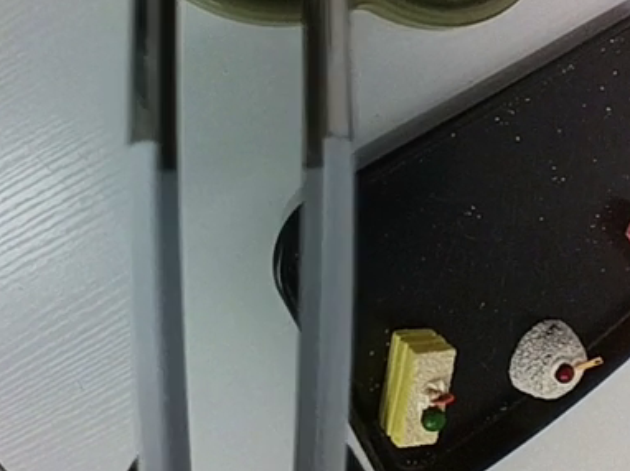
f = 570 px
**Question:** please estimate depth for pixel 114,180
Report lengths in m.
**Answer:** Close to 0.263m.

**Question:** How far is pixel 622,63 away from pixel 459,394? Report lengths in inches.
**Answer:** 10.0in

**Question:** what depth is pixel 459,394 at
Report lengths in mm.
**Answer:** Depth: 371mm.

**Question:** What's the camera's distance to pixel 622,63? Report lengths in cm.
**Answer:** Around 34.5cm.

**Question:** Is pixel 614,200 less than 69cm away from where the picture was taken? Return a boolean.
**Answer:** true

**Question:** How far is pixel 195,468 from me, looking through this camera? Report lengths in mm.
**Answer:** 323mm.

